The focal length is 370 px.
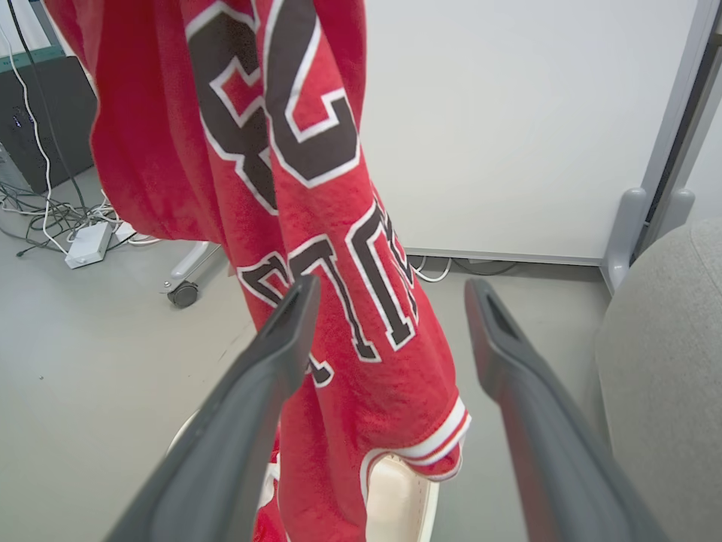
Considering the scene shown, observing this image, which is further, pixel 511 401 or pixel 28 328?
pixel 28 328

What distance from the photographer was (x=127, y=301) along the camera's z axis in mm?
955

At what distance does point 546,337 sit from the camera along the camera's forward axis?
68.7 cm

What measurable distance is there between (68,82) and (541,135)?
206.9cm

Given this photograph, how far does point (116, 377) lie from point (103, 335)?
15.9cm

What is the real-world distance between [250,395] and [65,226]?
64.55 inches

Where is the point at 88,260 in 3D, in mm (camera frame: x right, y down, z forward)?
(-794, -32, 1121)

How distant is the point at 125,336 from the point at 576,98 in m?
1.018

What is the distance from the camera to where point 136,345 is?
82.4 centimetres

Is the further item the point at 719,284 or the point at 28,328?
the point at 28,328

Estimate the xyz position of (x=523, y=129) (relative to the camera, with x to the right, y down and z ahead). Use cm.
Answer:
(28.3, -24.8, 61.3)

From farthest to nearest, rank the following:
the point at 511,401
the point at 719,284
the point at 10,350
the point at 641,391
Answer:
the point at 10,350 > the point at 641,391 > the point at 719,284 > the point at 511,401

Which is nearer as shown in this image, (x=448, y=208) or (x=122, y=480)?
(x=122, y=480)

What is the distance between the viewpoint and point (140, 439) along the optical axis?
0.644 m

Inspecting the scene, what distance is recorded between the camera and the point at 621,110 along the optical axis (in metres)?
0.550

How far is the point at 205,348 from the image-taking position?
2.590ft

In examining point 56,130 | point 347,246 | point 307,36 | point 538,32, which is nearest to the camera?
point 307,36

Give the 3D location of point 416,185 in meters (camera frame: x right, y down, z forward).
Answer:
(0.111, -0.174, 0.739)

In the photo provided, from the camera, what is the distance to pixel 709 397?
0.817 ft

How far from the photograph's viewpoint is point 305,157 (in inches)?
4.63

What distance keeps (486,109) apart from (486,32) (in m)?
0.116

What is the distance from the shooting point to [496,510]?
477 millimetres

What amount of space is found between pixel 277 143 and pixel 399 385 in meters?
0.104
